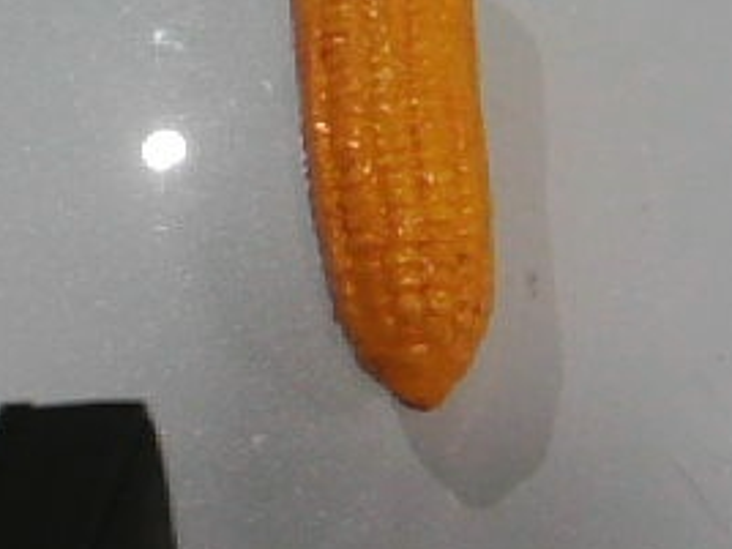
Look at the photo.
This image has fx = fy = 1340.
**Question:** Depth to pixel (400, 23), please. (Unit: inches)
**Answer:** 11.8

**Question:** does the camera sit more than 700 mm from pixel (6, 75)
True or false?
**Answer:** false

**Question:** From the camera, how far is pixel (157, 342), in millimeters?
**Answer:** 326

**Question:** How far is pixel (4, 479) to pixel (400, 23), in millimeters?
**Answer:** 213

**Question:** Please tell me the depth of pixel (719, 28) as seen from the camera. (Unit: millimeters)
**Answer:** 335

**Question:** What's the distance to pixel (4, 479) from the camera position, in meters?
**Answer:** 0.101

